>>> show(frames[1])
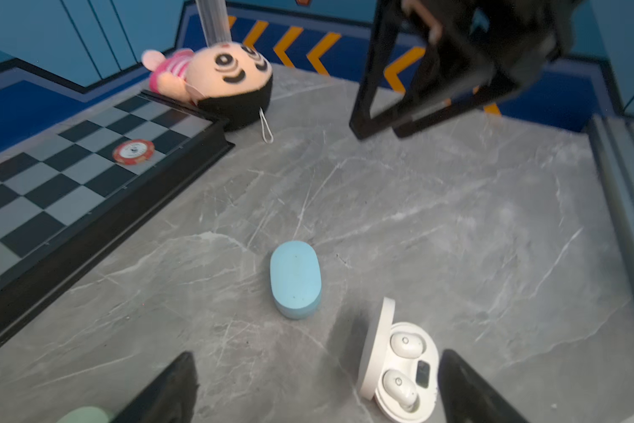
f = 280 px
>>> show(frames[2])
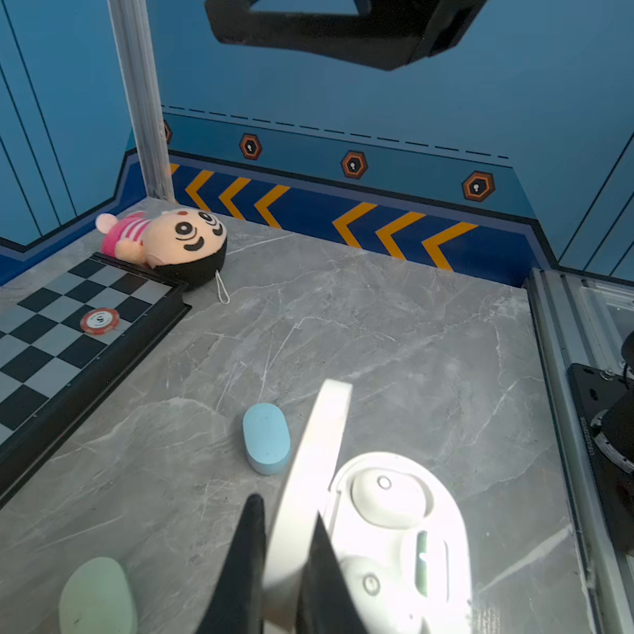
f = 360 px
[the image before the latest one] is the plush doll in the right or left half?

left

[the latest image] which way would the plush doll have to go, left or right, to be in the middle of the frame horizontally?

right

